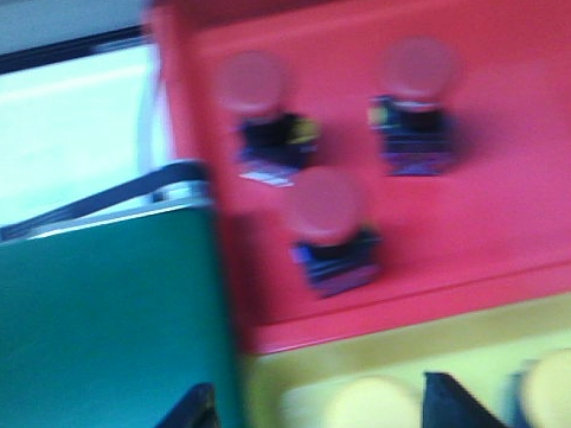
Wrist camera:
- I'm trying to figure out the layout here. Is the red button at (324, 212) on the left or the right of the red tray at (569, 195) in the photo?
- left
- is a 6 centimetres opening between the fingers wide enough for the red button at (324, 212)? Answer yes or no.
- yes
